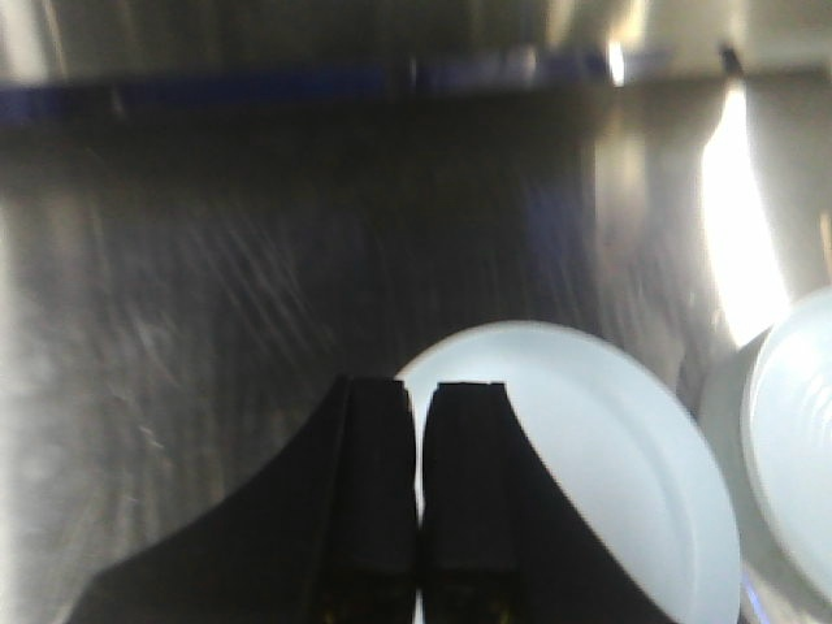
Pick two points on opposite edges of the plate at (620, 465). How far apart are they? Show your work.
Real span ~ 16.6 cm
Opposite edges: (442, 340), (737, 548)
Span in pixels = sqrt((737 - 442)**2 + (548 - 340)**2) = 361 px
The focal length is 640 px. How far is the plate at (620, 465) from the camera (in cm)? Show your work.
Distance from the camera = focal length * real span / span in pixels = 640 * 16.6 / 361 = 29.4 cm
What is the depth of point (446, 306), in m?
0.329
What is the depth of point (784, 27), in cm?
46.3
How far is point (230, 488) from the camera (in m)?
0.275
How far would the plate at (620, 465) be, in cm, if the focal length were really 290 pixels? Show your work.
Distance from the camera = focal length * real span / span in pixels = 290 * 16.6 / 361 = 13.3 cm
